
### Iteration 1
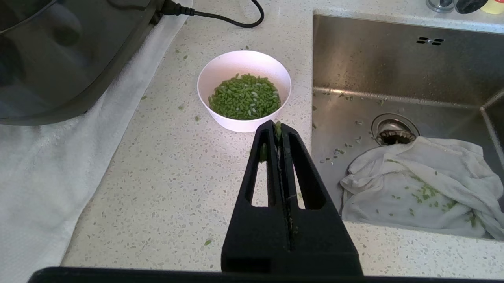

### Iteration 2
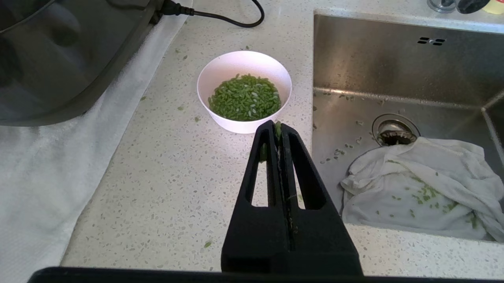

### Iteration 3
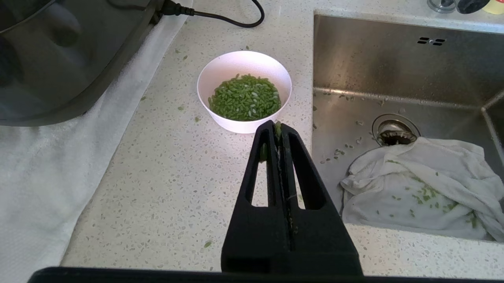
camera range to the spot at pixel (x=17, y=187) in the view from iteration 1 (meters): 0.314
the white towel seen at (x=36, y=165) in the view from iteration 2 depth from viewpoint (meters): 0.324
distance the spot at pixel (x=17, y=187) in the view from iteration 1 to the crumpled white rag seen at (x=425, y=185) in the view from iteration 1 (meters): 0.672
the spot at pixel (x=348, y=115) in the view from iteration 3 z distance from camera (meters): 0.619
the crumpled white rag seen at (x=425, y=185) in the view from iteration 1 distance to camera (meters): 0.511
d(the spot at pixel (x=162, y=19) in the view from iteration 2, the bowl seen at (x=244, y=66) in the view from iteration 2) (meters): 0.207
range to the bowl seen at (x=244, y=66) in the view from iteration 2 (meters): 0.381
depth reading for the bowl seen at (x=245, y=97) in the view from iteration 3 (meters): 0.371
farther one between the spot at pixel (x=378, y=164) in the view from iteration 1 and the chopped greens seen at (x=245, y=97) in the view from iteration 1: spot at pixel (x=378, y=164) in the view from iteration 1
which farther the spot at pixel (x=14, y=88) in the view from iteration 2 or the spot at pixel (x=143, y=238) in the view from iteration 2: spot at pixel (x=143, y=238) in the view from iteration 2
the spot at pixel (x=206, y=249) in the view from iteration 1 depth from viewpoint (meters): 0.278
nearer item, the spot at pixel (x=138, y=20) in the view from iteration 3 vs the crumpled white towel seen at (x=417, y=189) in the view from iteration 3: spot at pixel (x=138, y=20) in the view from iteration 3
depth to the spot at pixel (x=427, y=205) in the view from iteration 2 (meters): 0.490
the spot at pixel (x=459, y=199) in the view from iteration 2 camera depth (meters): 0.497
